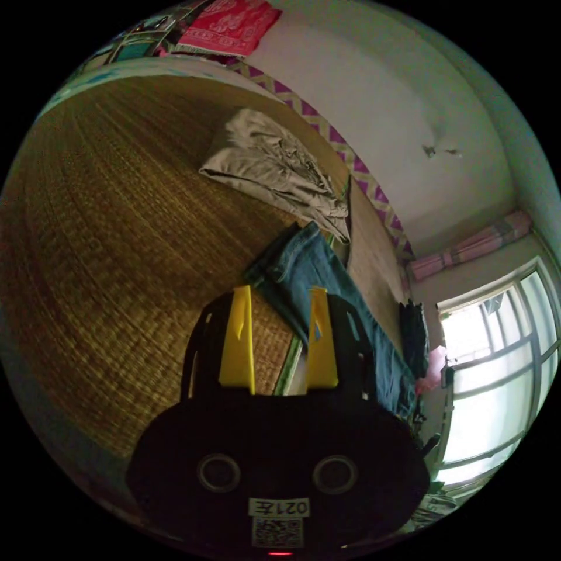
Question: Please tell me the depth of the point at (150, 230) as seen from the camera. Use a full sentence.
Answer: The distance between the camera and the point at (150, 230) comes out to 14.2 centimetres.

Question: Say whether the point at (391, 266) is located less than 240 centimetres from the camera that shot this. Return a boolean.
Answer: True

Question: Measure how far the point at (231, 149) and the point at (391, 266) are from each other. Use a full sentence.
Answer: From the point at (231, 149) to the point at (391, 266) it is 121.1 centimetres.

